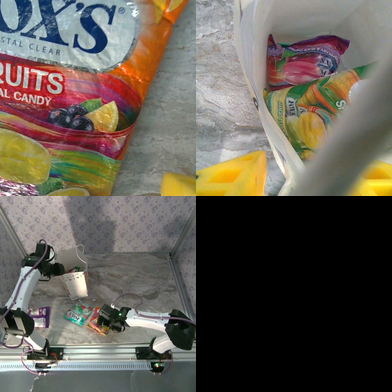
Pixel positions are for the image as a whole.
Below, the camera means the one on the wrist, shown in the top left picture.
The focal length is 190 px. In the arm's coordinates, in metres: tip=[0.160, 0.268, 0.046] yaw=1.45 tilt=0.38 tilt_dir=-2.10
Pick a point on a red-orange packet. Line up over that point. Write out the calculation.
Red-orange packet: at (39, 108)
Where the gripper would land: (84, 174)
Gap right in the image ≈ -0.021 m
Gap up in the image ≈ 0.037 m
Image right, in the arm's axes = (cos(yaw), sin(yaw)) = (cos(1.45), sin(1.45)) = (0.121, 0.993)
Image up, in the arm's axes = (-sin(yaw), cos(yaw)) = (-0.993, 0.121)
Move = gap right × image right + gap up × image up = -0.021 × (0.121, 0.993) + 0.037 × (-0.993, 0.121) = (-0.039, -0.016) m
Target = tip + move = (0.160, 0.268) + (-0.039, -0.016) = (0.121, 0.252) m
Length of the move = √((-0.039)² + (-0.016)²) = 0.042 m
Lined up before the move (within 0.02 m)? 0.042 ≥ 0.02, so no
